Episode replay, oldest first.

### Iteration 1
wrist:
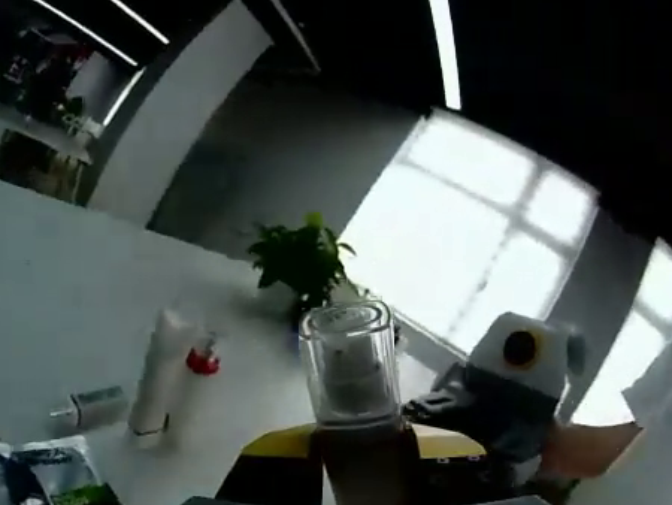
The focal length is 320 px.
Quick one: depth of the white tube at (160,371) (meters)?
The white tube at (160,371) has a depth from the camera of 0.25m.

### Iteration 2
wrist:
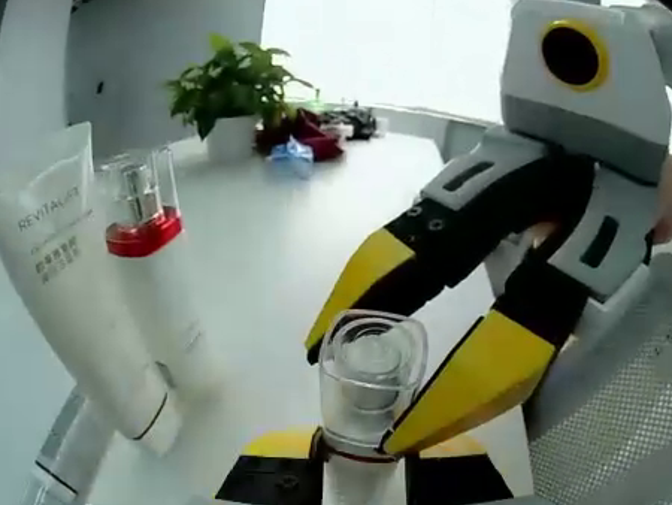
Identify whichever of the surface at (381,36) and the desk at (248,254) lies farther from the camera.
Measured from the camera, the farther of the surface at (381,36) and the desk at (248,254) is the surface at (381,36).
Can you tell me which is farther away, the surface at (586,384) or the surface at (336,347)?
Of the pair the surface at (586,384) and the surface at (336,347), the one farther out is the surface at (586,384).
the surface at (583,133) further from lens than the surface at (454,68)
no

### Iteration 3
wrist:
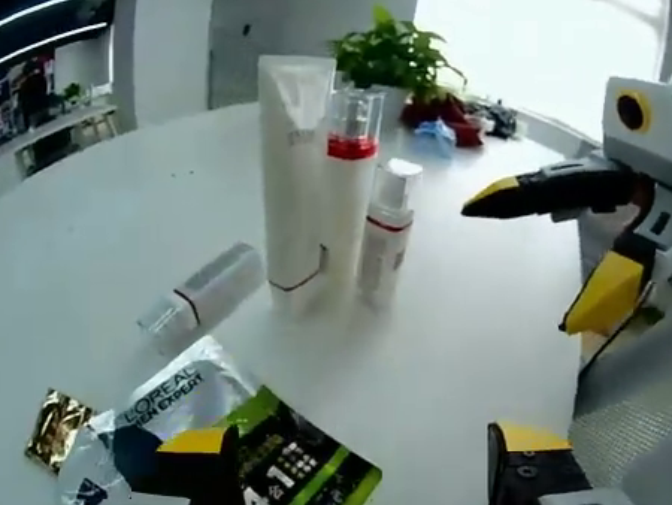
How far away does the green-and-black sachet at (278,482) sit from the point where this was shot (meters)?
The range from the camera to the green-and-black sachet at (278,482) is 0.14m.
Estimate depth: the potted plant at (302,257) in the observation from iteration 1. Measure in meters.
The distance from the camera to the potted plant at (302,257) in the observation from iteration 1 is 1.04m.
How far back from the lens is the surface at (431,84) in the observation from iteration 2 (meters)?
From where the picture was taken, the surface at (431,84) in the observation from iteration 2 is about 1.86m away.
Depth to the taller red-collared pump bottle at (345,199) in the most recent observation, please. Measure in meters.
The taller red-collared pump bottle at (345,199) in the most recent observation is at a depth of 0.23m.
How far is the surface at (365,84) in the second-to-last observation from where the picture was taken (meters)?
Seen from the camera, the surface at (365,84) in the second-to-last observation lies at a depth of 1.96m.
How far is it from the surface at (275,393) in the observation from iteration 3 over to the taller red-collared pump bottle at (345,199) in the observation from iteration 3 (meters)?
The actual distance between the surface at (275,393) in the observation from iteration 3 and the taller red-collared pump bottle at (345,199) in the observation from iteration 3 is close to 0.15m.
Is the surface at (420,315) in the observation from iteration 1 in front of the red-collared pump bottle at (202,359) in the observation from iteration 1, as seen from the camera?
no
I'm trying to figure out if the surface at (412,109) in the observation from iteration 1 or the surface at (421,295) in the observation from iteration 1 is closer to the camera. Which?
Of the two, the surface at (412,109) in the observation from iteration 1 and the surface at (421,295) in the observation from iteration 1, the one nearest the camera is the surface at (421,295) in the observation from iteration 1.
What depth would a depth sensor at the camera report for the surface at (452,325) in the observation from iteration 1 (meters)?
Looking through the camera, the surface at (452,325) in the observation from iteration 1 is about 2.16m away.
